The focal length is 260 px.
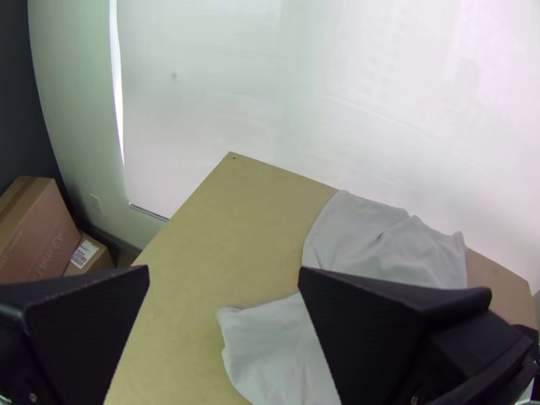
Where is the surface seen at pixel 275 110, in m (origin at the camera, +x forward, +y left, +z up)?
(0.601, -0.019, 0.221)

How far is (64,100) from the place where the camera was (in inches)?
29.32

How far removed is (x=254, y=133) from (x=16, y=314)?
2.152 ft

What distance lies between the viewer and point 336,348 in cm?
7.6

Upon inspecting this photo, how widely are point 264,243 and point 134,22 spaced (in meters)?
0.668

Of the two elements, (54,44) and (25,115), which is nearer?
(54,44)

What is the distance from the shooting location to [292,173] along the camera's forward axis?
0.656m

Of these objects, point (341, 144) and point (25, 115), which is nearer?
point (341, 144)

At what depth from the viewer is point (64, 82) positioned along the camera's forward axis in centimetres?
69.0

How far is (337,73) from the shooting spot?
50.7cm

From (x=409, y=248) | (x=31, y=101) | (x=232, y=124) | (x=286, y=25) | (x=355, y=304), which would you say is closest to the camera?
(x=355, y=304)

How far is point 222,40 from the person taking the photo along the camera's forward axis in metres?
0.516

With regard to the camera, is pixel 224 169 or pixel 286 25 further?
pixel 224 169

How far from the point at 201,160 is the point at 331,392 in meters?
0.677

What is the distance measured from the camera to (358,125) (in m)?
0.565

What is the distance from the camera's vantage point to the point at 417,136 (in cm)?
53.2

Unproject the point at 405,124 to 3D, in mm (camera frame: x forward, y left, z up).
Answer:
(526, -322, 177)

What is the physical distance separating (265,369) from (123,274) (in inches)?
12.21

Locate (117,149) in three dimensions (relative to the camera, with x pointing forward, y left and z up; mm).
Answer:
(823, 554, 201)

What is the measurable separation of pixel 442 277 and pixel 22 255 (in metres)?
1.294

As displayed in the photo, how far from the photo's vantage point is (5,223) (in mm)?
572

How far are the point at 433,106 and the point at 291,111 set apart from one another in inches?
13.62

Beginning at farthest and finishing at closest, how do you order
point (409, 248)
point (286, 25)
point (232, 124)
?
point (232, 124), point (409, 248), point (286, 25)
